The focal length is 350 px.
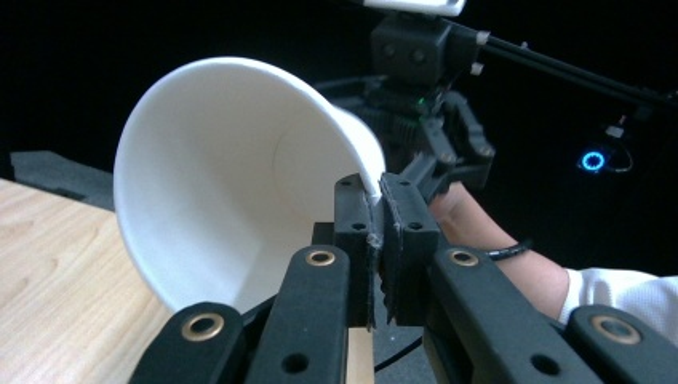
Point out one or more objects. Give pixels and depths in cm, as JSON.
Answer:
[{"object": "cup", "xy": [242, 178], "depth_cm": 17.8}]

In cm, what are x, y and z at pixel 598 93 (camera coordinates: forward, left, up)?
(101.4, -76.5, 29.1)

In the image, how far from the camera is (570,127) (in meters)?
1.065

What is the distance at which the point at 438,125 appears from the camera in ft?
0.638

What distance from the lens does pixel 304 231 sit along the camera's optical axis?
0.185m

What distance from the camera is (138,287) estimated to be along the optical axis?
0.365 m

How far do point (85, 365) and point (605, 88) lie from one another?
4.208ft

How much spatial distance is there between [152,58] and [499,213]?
50.76 inches

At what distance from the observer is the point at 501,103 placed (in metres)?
1.052

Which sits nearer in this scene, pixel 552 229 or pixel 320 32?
pixel 320 32

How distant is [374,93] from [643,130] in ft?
4.046

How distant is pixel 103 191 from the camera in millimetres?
1316

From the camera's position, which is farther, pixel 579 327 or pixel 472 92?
pixel 472 92

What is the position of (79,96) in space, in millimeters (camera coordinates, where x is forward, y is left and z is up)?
(1213, 917, 337)

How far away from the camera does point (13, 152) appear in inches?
52.74

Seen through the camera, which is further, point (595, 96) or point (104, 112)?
point (104, 112)

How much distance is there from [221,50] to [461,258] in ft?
3.875

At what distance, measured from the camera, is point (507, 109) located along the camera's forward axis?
3.474 feet
